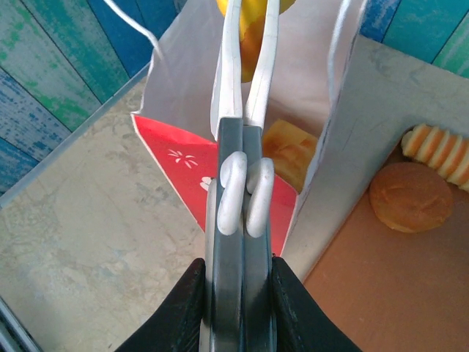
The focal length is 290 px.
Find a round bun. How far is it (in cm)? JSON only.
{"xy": [411, 198], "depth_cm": 34.7}
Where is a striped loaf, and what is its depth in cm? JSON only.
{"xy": [443, 150], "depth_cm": 37.6}
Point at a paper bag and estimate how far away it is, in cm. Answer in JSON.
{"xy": [183, 120], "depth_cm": 25.4}
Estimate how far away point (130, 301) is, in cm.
37.8
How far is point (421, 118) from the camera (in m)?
0.45
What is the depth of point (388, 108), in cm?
46.2
